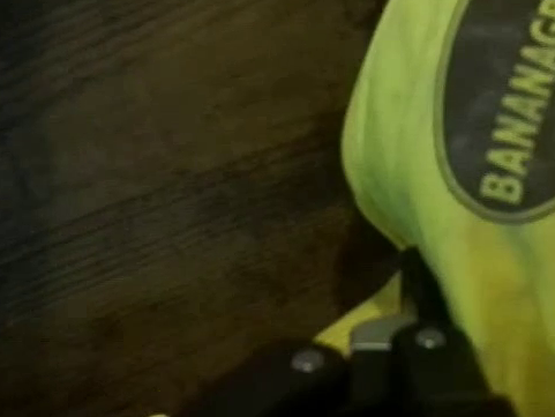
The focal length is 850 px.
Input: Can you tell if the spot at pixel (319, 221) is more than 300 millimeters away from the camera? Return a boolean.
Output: false
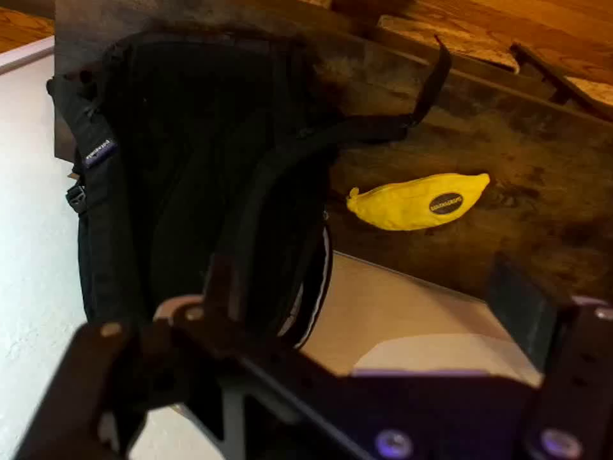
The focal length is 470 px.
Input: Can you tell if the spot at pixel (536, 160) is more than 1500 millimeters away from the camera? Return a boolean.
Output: false
